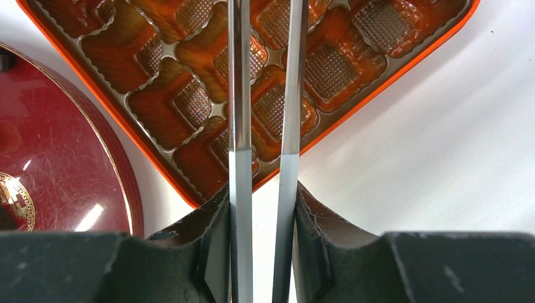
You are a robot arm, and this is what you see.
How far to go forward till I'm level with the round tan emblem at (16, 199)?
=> approx. 4.2 centimetres
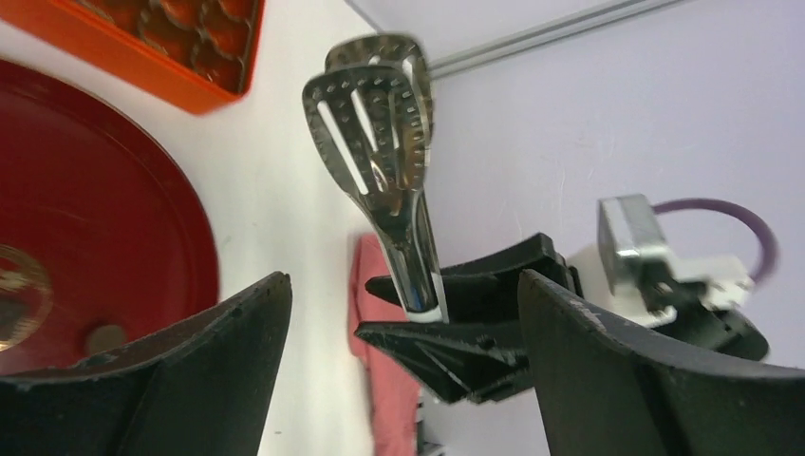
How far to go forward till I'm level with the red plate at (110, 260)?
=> approx. 10.3 centimetres
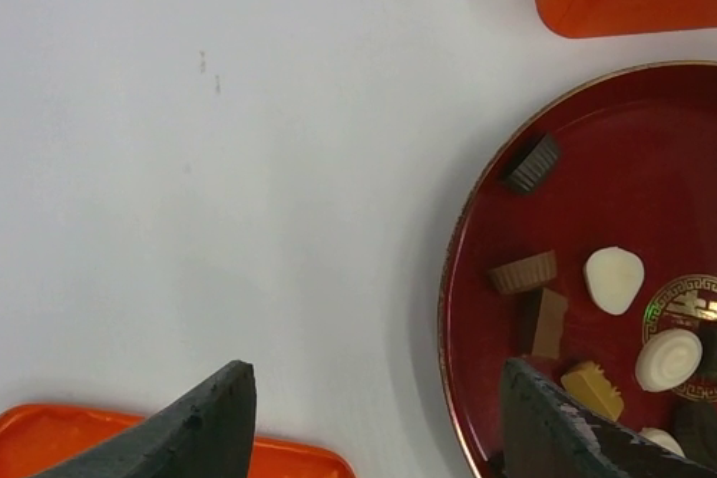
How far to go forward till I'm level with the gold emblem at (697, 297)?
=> approx. 13.2 centimetres
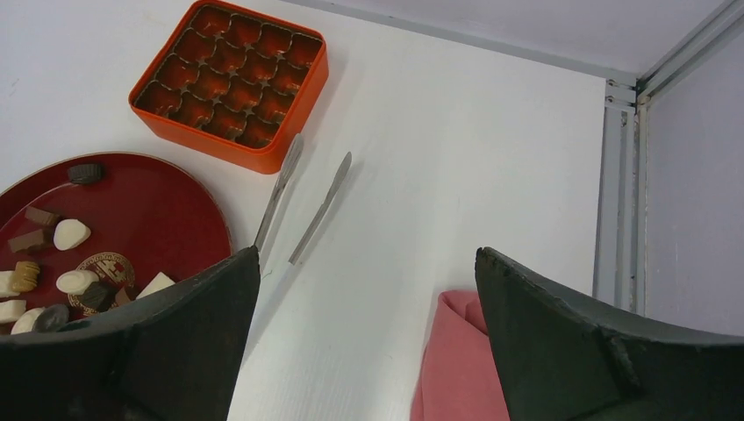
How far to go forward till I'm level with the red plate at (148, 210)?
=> approx. 19.9 centimetres
